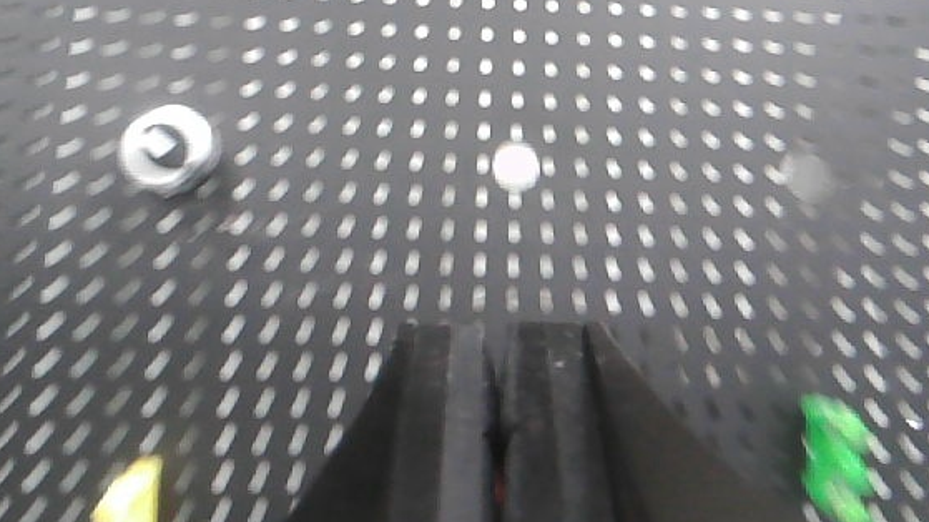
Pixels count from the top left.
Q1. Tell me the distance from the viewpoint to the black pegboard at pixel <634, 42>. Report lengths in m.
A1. 0.408

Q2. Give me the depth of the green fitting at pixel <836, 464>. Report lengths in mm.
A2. 360

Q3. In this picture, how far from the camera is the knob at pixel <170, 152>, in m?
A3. 0.358

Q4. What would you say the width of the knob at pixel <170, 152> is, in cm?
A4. 4.3

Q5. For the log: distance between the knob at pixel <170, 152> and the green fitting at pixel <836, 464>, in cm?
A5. 31.8

